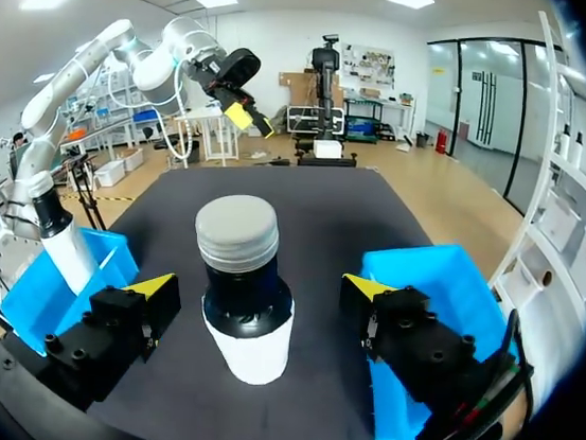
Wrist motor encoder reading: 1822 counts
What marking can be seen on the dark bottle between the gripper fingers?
It has a plain white band wrapped around its lower part.

At what distance from the camera does the bottle located at (x=244, y=291) appear?
Roughly 0.11 meters.

checking depth order, the spot at pixel (x=139, y=294) or the spot at pixel (x=90, y=124) nearer the camera?
The spot at pixel (x=139, y=294).

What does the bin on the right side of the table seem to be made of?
It seems to be made of blue plastic.

Let me know how far beyond the spot at pixel (x=351, y=187) the spot at pixel (x=305, y=34) sits along the viewing direction.
Roughly 2.52 meters.

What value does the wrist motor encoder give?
1822 counts

Would the spot at pixel (x=431, y=186) be more than 4.8 meters from the camera in this shot? (yes/no)
No.

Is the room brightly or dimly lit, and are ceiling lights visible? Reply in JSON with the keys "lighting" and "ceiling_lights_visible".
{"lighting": "bright", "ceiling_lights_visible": true}

